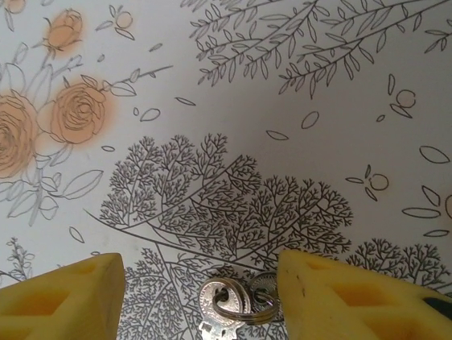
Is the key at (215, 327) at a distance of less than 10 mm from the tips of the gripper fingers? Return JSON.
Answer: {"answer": false}
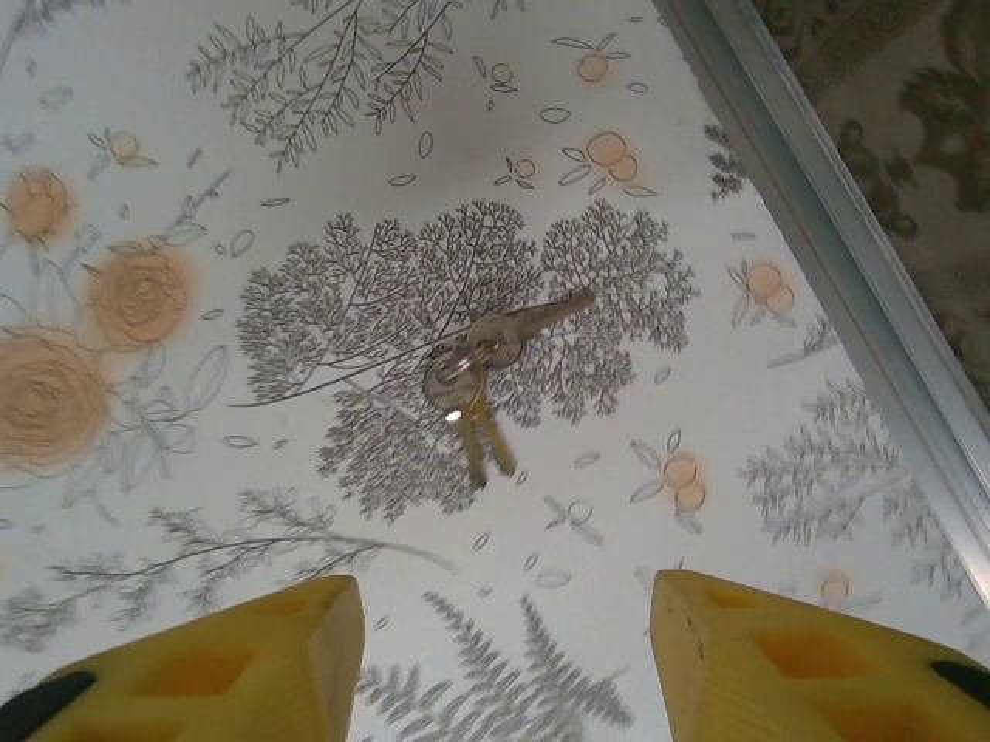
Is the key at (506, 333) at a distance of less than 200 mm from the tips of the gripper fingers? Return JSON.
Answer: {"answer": true}
